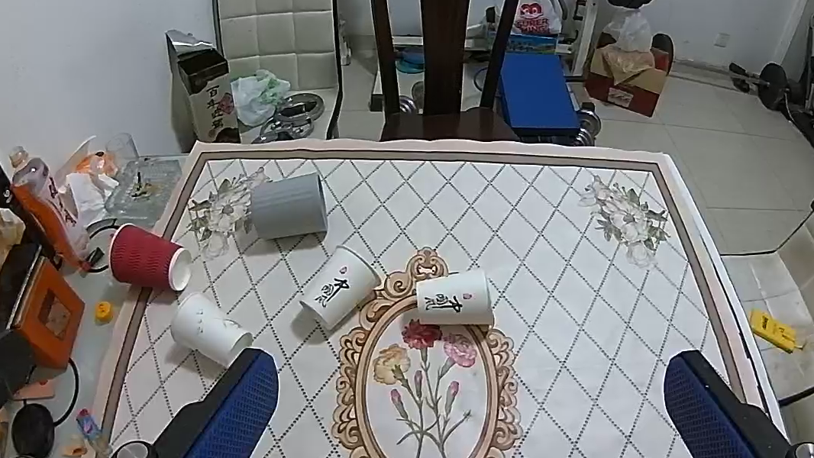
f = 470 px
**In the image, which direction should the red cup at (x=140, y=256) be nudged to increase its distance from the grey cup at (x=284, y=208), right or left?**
left

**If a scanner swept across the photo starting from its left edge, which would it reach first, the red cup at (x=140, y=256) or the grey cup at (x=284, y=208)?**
the red cup

